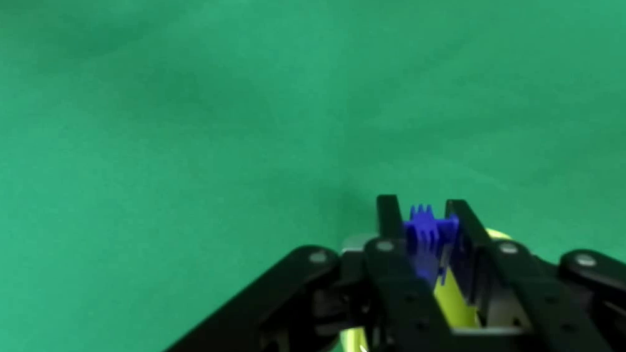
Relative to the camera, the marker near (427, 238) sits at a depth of 146 mm.
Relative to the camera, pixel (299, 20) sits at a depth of 285 mm.
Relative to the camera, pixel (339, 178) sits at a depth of 269 mm.
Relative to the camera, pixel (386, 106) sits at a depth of 276 mm.
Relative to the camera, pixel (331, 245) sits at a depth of 262 mm.
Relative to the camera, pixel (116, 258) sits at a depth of 262 mm.
